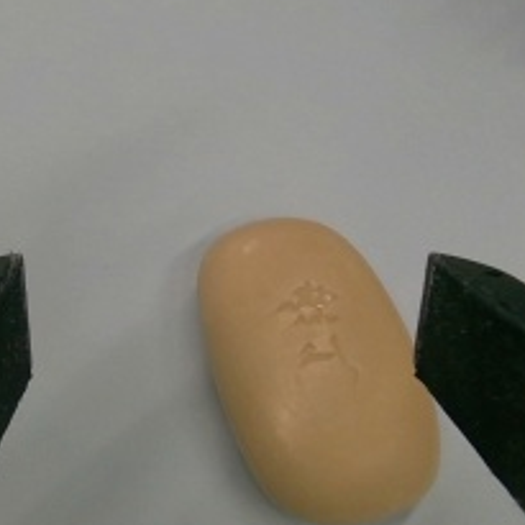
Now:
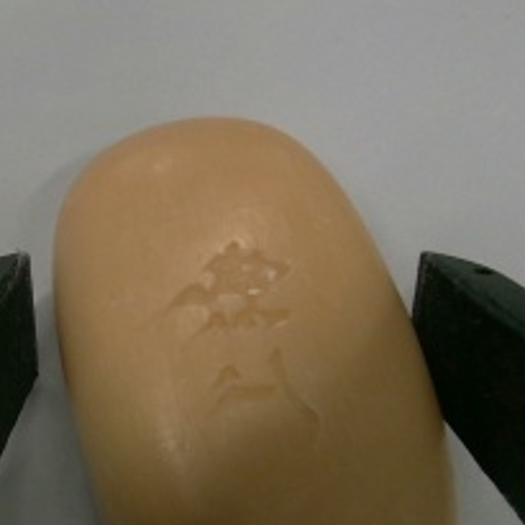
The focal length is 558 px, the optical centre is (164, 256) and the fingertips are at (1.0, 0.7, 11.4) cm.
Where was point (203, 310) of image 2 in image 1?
[292, 314]
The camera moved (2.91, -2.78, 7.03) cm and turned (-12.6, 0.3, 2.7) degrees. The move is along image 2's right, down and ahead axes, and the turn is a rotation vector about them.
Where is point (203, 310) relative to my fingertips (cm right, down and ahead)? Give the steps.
In image 1: (292, 314)
Lens distortion: small
Corrected for the turn = (292, 314) rotated by (12.6, -0.3, -2.7) degrees = (289, 185)
Parallax in y = 185 - 310 = -125 px
Pixels from centre = 185 - 256 = -71 px
Depth = (focal length · move down - pixels from centre · move ahead) / parallax = (558 · (-2.78) - (-71) · 7.03) / (-125) = (-1551.24 - (-499.13)) / (-125) = -1052.11 / (-125) = 8.4 cm
Right of the camera = (x - centre x) · depth / focal length = (203 - 164) · 8.4 / 558 = 0.6 cm
Down from the camera = (y - centre y) · depth / focal length = (310 - 256) · 8.4 / 558 = 0.8 cm
From the fingertips = (right, down, depth) - fingertips = (0.6, 0.8, 8.4) - (1.0, 0.7, 11.4) = (-0.4, 0.1, -3.0) cm
Between the fingers? maybe
